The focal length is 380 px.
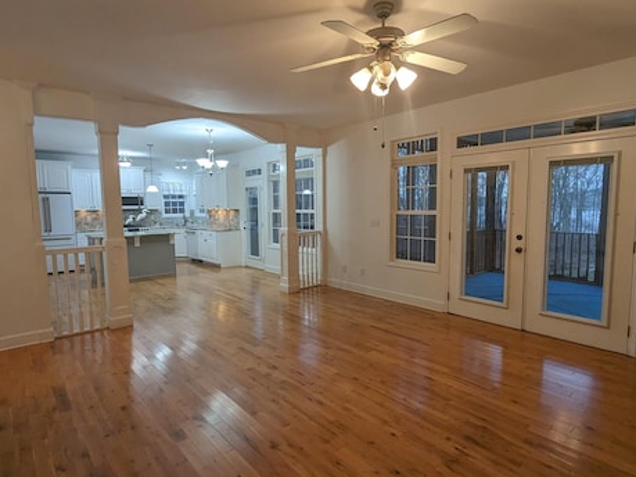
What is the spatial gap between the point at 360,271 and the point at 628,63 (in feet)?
12.9

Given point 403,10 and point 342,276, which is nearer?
point 403,10

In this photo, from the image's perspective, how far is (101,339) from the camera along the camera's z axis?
4.02 meters

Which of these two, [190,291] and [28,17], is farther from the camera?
[190,291]

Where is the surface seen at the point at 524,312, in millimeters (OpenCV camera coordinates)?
(2252, 806, 4080)

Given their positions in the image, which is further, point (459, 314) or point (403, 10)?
point (459, 314)

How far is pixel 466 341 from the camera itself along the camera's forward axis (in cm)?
380

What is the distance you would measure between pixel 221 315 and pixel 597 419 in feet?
12.6

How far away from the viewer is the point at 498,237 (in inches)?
170

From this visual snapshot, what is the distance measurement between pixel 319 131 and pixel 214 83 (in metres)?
2.71

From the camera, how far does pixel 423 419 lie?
2.47m

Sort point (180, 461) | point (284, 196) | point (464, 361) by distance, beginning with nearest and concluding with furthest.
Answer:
point (180, 461), point (464, 361), point (284, 196)

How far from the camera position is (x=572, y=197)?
3723mm

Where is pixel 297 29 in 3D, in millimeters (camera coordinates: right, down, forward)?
(-143, -1468, 2646)

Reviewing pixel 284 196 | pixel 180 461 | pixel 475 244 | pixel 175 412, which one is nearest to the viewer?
pixel 180 461

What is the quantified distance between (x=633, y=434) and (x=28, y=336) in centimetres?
508

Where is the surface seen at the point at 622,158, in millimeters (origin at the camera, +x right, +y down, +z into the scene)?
(2758, -720, 3364)

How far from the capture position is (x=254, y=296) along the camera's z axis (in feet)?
19.0

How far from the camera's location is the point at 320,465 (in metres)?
2.06

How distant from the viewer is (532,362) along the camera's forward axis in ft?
10.8

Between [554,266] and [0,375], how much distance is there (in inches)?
206

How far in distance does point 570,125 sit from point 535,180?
0.60m

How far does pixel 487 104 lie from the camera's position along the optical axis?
424cm
